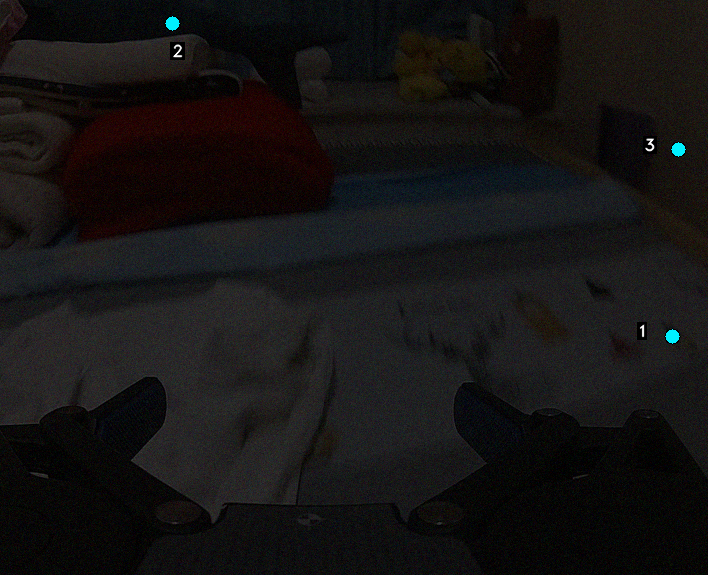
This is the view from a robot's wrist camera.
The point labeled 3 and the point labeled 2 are 152 cm apart.
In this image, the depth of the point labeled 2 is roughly 81 cm.
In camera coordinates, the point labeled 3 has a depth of 112 cm.
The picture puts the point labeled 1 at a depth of 59 cm.
